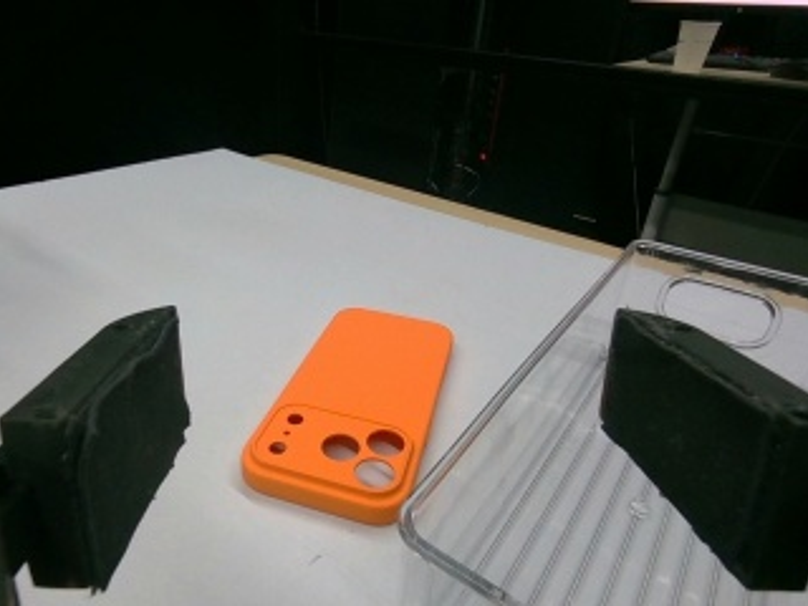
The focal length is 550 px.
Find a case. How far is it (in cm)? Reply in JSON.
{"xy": [357, 410], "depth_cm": 26.5}
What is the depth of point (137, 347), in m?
0.080
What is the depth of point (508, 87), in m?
1.998
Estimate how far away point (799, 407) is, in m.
0.065
